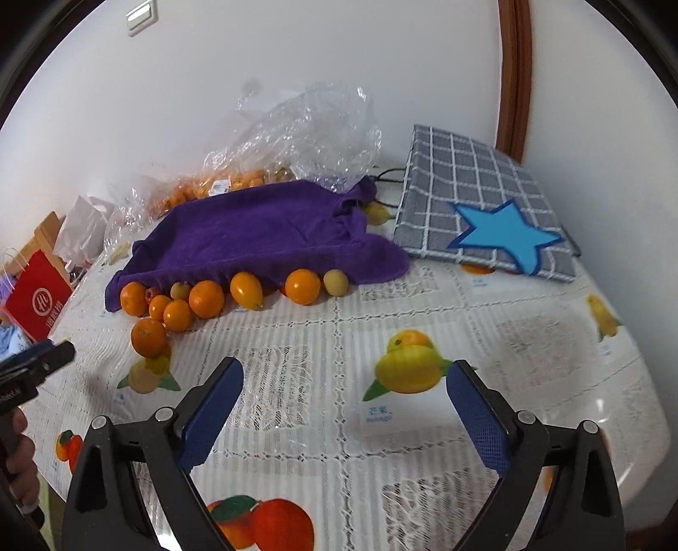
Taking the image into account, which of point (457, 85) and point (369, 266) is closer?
point (369, 266)

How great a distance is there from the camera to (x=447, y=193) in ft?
1.124

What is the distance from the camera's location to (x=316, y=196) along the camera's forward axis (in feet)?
1.279

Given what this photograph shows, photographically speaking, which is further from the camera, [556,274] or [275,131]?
[275,131]

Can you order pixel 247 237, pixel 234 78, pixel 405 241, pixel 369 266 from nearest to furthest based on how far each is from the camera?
pixel 369 266, pixel 405 241, pixel 247 237, pixel 234 78

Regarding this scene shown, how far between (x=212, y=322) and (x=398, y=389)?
7.45 inches

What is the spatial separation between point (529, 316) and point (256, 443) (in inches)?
10.34

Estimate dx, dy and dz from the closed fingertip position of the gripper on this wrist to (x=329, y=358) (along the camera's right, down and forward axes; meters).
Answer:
(-0.013, 0.020, 0.075)

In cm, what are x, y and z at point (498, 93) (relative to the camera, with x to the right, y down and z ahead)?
(35.9, -44.8, 39.7)

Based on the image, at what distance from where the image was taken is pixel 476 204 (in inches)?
12.66

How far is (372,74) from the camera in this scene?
401 millimetres

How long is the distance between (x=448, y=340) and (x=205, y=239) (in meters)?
0.352

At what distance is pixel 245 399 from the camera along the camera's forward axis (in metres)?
0.178

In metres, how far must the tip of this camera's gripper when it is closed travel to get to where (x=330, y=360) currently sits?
0.078

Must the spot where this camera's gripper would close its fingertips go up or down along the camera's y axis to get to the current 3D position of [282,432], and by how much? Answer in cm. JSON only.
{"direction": "down", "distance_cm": 6.5}

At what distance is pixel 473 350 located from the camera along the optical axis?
0.193m

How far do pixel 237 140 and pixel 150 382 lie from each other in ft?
1.620

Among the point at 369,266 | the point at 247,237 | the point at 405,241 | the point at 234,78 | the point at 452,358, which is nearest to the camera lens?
the point at 452,358

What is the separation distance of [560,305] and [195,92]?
741mm

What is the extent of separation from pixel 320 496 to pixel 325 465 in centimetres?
2.3

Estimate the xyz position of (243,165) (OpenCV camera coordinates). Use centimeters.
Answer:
(-20.6, -25.0, 46.7)

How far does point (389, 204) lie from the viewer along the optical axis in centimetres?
38.6

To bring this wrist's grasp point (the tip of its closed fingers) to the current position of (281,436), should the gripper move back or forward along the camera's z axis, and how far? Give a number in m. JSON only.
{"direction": "forward", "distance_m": 0.028}

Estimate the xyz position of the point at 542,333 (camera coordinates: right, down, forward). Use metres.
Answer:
(0.186, 0.043, 0.191)

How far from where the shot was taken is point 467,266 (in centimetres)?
26.6

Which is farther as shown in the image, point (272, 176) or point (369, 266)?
point (272, 176)

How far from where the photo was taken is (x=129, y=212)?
1.270 feet
